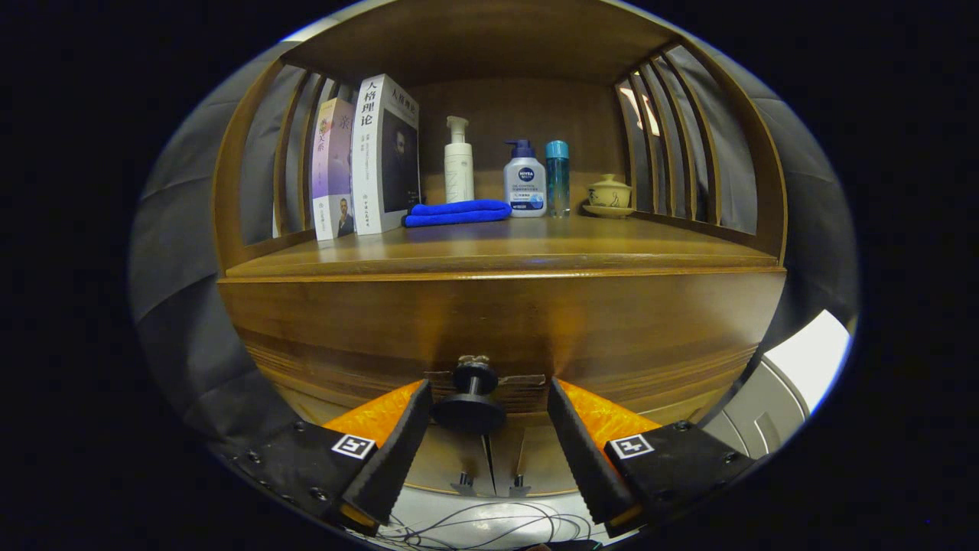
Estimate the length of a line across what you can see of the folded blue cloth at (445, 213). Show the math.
Real size ≈ 15.1 cm
Opposite edges: (405, 217), (511, 208)
Apparent size = √((511 − 405)² + (217 − 208)²) = 106 px
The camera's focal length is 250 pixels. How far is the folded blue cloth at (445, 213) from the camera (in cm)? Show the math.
Depth = focal length × real size ÷ apparent size = 250 × 15.1 ÷ 106 = 35.6 cm
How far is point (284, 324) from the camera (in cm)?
12.9
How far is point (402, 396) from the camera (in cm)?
10.9
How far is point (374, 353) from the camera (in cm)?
12.8
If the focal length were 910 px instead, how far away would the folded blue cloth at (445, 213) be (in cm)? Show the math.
Depth = focal length × real size ÷ apparent size = 910 × 15.1 ÷ 106 = 129.6 cm
